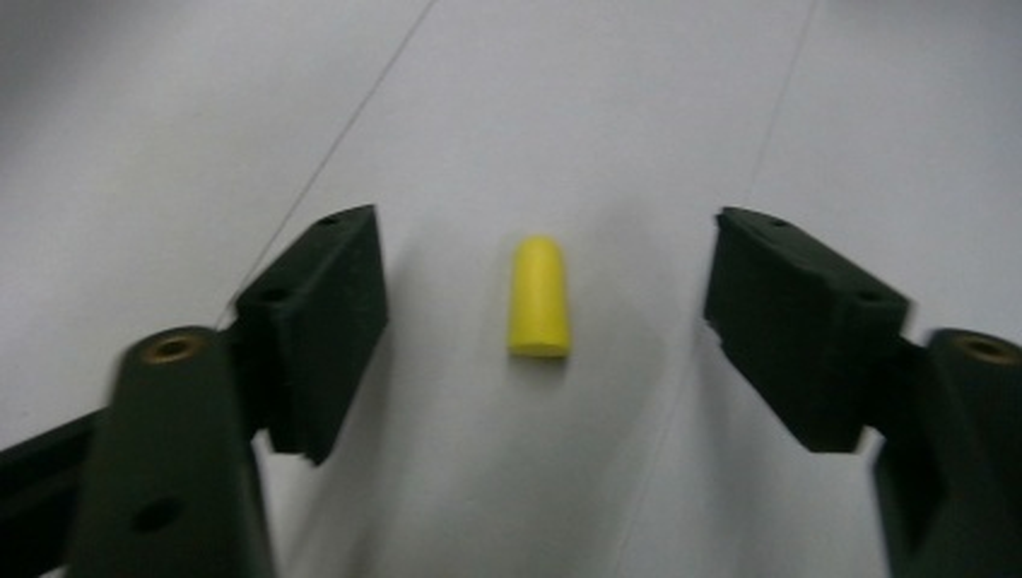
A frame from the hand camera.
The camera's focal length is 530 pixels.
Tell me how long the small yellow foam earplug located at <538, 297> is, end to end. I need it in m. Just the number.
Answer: 0.025
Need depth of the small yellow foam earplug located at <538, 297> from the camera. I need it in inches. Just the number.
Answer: 4.0
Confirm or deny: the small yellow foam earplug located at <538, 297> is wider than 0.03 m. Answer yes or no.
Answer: no
